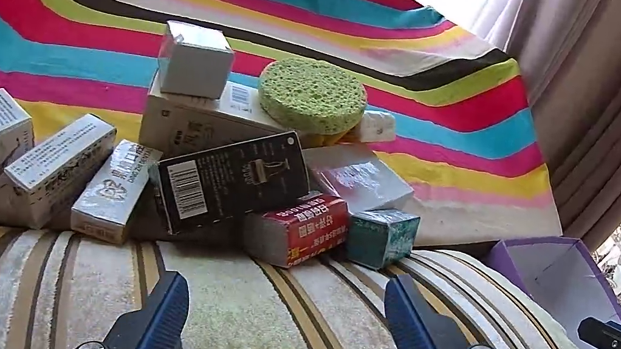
The black box near (262, 174) is roughly 4 centimetres across.
The white box near (194, 56) lies at roughly 22 centimetres from the camera.
The black box near (262, 174) sits 21 centimetres from the camera.
